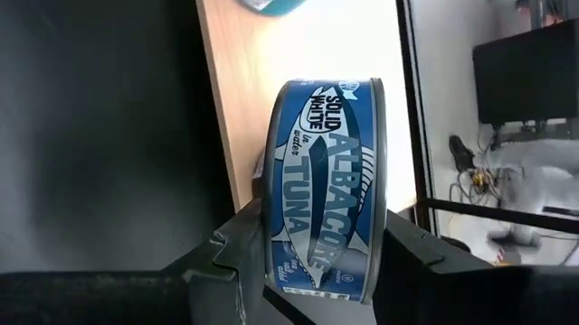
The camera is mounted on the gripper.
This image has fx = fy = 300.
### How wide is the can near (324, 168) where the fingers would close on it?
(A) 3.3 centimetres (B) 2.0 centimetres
(A)

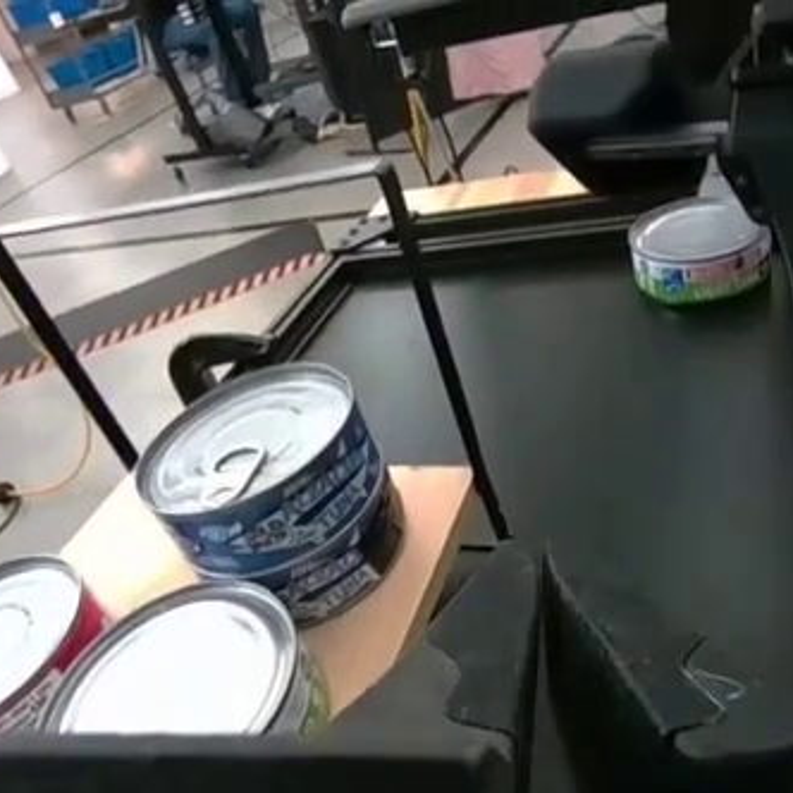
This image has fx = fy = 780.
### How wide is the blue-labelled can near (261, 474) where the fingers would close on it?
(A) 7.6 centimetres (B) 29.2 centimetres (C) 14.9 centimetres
(A)

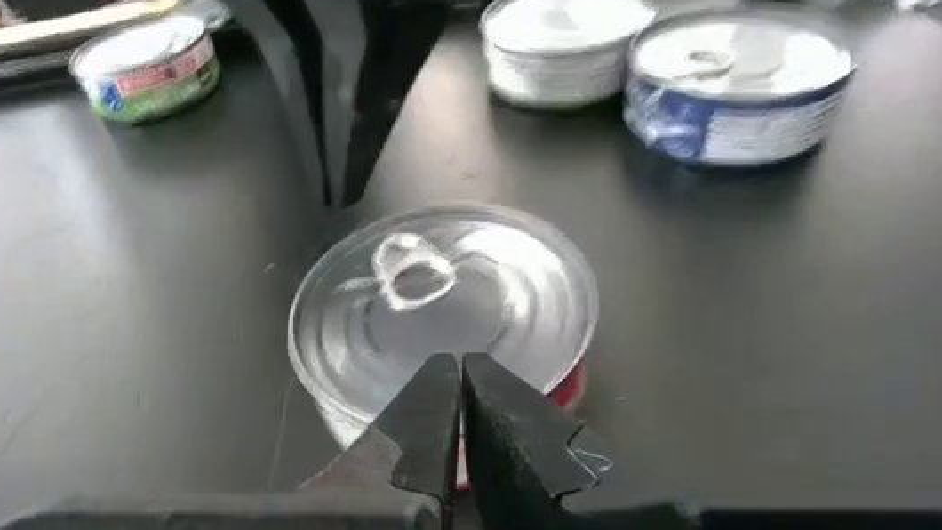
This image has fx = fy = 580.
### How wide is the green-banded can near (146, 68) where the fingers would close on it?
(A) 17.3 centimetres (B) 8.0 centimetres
(B)

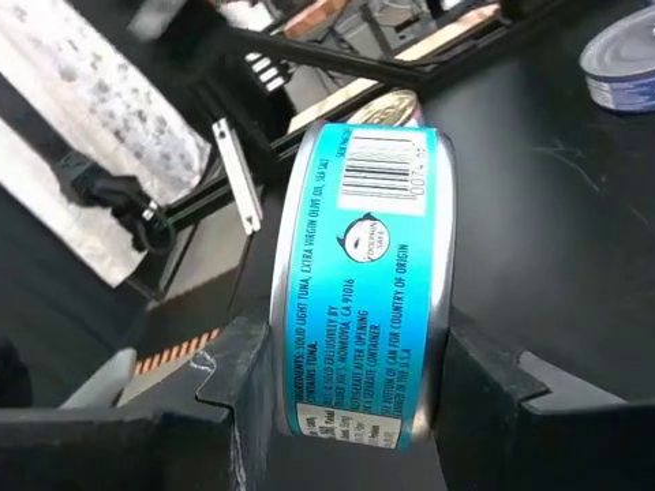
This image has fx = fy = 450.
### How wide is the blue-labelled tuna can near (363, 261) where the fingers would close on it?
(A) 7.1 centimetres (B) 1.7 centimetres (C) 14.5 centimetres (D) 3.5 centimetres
(D)

